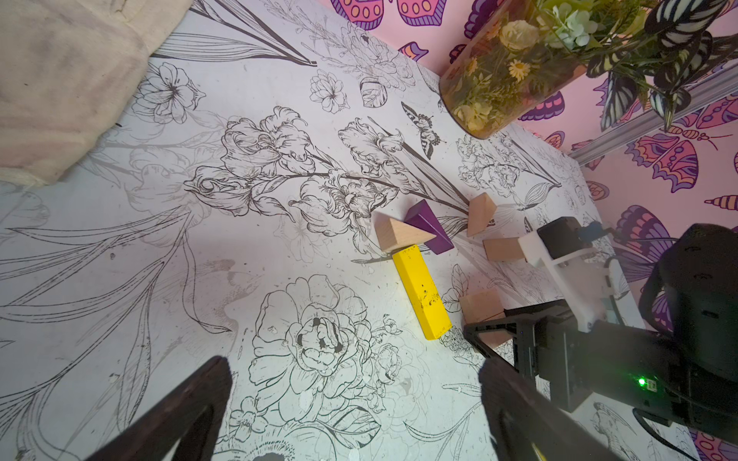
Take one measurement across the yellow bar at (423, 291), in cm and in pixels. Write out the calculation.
Real size ~ 3.3 cm
Opposite edges: (409, 298), (436, 287)
Size in pixels = sqrt((436 - 409)**2 + (298 - 287)**2) = 29 px
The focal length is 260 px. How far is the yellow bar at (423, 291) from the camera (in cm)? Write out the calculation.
Depth = focal length * real size / size in pixels = 260 * 3.3 / 29 = 29.6 cm
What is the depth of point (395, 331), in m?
0.257
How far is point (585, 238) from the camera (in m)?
0.241
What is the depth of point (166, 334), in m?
0.172
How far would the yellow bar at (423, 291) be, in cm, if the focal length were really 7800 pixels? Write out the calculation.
Depth = focal length * real size / size in pixels = 7800 * 3.3 / 29 = 887.6 cm
